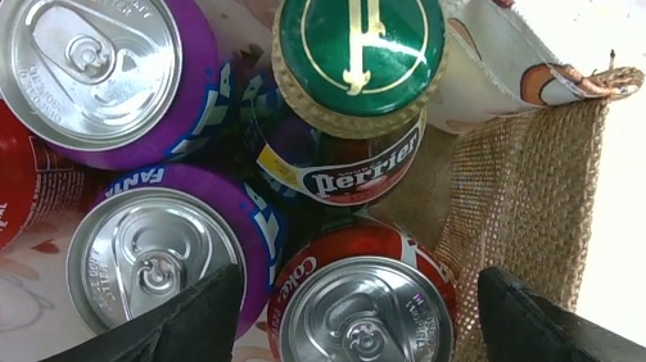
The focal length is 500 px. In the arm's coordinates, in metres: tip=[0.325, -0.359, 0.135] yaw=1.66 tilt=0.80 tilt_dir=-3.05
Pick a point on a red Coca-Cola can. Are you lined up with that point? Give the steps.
Red Coca-Cola can: pixel (358, 338)
Where the gripper would land, going straight down: (361, 280)
Offset right in the picture ≈ -0.002 m
Offset up in the picture ≈ -0.017 m
Picture right, in the arm's axes = (cos(yaw), sin(yaw)) = (cos(1.66), sin(1.66)) = (-0.089, 0.996)
Picture up, in the arm's axes = (-sin(yaw), cos(yaw)) = (-0.996, -0.089)
Move = offset right * picture right + offset up * picture up = -0.002 * (-0.089, 0.996) + (-0.017) * (-0.996, -0.089) = (0.017, 0.000) m
New position = tip + move = (0.325, -0.359) + (0.017, 0.000) = (0.342, -0.359) m
Length of the move = sqrt(0.017^2 + 0.000^2) = 0.017 m
Lined up (within 0.02 m)? 0.017 < 0.02, so yes
